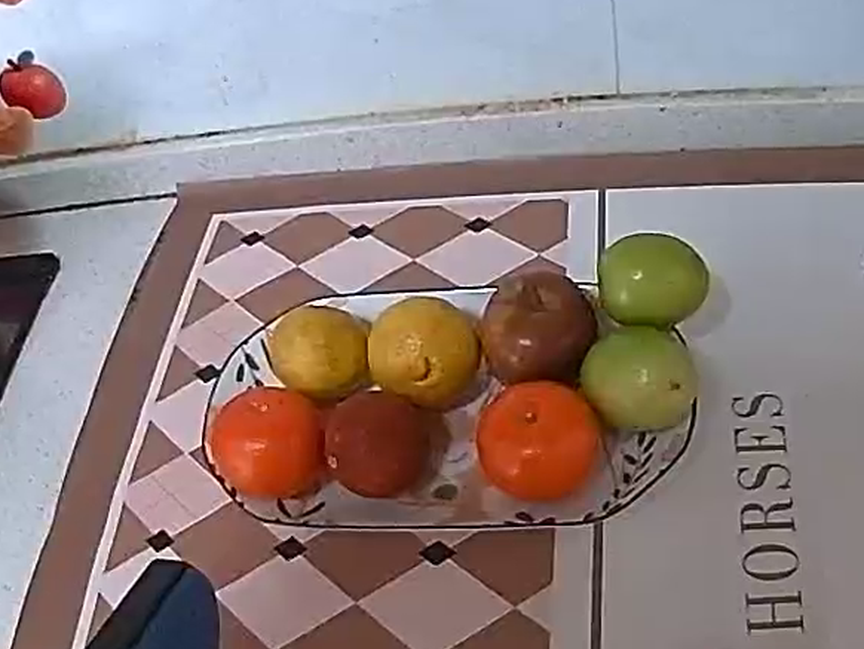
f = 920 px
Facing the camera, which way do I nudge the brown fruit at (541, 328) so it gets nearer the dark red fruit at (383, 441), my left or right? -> right
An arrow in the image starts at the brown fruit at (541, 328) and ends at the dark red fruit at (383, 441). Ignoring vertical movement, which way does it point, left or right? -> left
